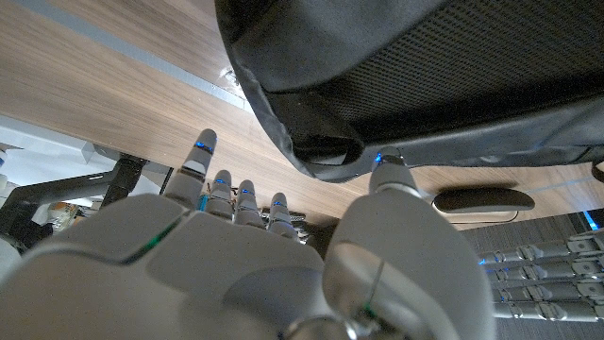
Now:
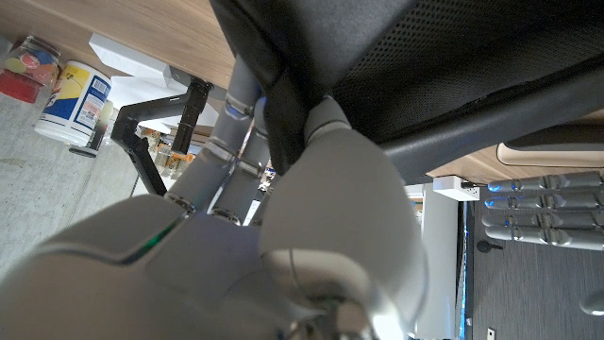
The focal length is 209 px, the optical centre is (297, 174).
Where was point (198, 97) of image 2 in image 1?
[129, 174]
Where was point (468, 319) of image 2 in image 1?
out of view
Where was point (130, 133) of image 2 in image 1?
[24, 222]
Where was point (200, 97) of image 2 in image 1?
[131, 174]
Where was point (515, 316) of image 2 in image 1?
out of view
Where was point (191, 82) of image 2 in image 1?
[120, 157]
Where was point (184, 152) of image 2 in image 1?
hidden
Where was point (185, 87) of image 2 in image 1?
[113, 161]
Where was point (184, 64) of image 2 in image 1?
[110, 142]
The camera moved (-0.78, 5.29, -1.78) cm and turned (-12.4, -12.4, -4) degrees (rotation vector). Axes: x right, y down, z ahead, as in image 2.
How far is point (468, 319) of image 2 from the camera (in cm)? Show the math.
In image 1: out of view, so can't triangulate
Depth by eye ≈ 165.2 cm
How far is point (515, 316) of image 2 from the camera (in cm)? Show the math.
In image 1: out of view, so can't triangulate
Depth by eye ≈ 143.4 cm
